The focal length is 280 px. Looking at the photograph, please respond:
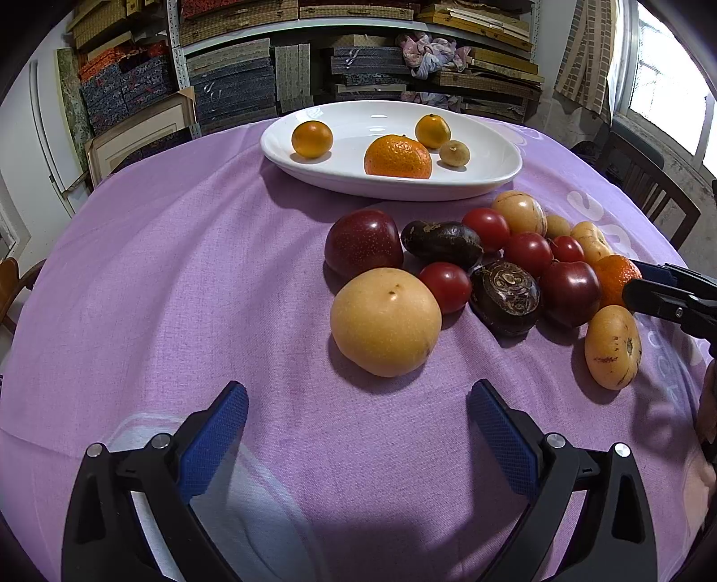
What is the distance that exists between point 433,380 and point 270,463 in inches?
3.08

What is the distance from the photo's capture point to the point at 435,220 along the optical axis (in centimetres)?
18.1

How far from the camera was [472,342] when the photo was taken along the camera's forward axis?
12.3 cm

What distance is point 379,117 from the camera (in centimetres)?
30.2

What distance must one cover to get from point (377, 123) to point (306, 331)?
0.302m

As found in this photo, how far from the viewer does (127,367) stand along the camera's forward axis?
111mm

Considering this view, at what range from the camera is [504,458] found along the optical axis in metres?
0.077

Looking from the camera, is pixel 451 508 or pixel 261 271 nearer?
pixel 451 508

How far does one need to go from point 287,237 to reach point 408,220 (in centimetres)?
8.2

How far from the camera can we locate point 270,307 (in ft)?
0.455

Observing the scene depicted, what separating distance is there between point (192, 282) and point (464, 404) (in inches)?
6.35

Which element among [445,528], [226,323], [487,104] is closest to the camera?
[445,528]

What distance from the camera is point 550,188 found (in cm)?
23.8

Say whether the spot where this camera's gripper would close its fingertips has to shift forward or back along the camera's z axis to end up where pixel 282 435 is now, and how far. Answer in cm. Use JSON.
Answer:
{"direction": "back", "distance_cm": 2.9}

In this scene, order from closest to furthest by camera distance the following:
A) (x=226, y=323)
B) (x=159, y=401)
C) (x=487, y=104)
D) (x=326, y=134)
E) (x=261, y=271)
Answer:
(x=159, y=401) → (x=226, y=323) → (x=261, y=271) → (x=326, y=134) → (x=487, y=104)

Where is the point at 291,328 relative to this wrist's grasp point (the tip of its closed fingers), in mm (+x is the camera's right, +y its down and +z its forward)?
(-33, -23, 1)

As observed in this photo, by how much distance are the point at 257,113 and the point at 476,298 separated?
139.3 cm

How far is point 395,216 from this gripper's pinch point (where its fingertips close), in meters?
0.109

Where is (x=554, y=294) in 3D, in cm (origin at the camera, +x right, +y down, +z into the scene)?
(10.2, -0.5, 11.8)

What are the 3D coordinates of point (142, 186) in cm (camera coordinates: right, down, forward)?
(-29.7, -16.2, 26.3)

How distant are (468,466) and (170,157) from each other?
20.08 inches

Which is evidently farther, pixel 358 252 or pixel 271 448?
pixel 358 252

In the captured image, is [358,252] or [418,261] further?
[418,261]

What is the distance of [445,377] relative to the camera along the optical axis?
117 millimetres

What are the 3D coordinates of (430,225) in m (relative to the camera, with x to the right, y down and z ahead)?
(0.036, -0.040, 0.132)

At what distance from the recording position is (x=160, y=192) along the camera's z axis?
0.239 meters

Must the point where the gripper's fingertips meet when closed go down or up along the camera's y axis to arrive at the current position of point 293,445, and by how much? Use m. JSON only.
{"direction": "down", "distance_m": 0.022}
